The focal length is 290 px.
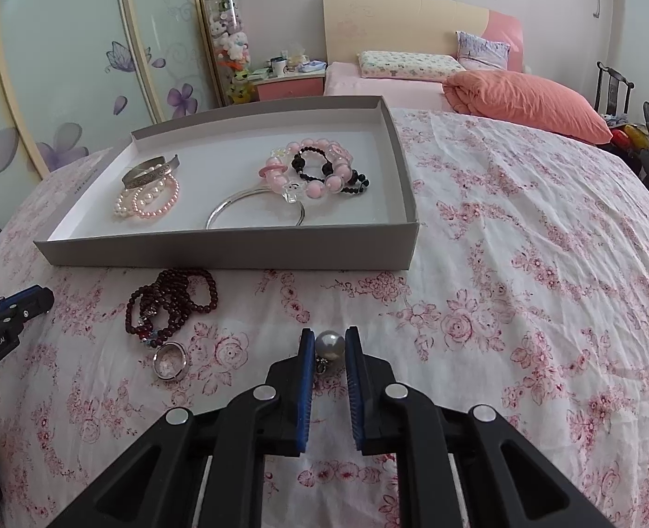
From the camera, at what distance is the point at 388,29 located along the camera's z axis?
1.432 metres

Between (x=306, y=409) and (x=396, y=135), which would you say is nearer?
(x=306, y=409)

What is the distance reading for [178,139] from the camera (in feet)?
0.985

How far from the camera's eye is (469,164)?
22.5 centimetres

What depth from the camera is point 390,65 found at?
1.325 meters

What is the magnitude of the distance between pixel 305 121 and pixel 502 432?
0.308 meters

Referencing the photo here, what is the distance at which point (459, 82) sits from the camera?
3.177 ft

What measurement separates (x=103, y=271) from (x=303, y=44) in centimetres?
212.9

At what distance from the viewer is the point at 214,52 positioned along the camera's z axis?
1.498 meters

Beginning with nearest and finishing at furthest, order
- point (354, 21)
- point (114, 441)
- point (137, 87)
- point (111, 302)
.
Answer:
point (114, 441) < point (111, 302) < point (137, 87) < point (354, 21)

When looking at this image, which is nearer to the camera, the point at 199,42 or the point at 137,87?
the point at 137,87

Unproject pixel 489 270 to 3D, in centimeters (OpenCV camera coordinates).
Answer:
(9.7, 0.4, 15.0)

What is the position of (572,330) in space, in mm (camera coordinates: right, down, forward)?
(142, 38, 116)

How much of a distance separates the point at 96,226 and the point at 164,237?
15.6cm

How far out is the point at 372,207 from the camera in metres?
0.189

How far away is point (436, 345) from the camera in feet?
0.410

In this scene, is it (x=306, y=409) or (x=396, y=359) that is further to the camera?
(x=396, y=359)

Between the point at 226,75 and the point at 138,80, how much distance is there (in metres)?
0.795

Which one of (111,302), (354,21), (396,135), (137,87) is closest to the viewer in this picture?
(111,302)

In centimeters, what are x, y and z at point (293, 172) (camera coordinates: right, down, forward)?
(-2.6, -7.4, 22.5)

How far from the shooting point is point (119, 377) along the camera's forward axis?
4.81 inches

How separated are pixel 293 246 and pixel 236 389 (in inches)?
2.94

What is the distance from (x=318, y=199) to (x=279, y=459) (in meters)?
0.162
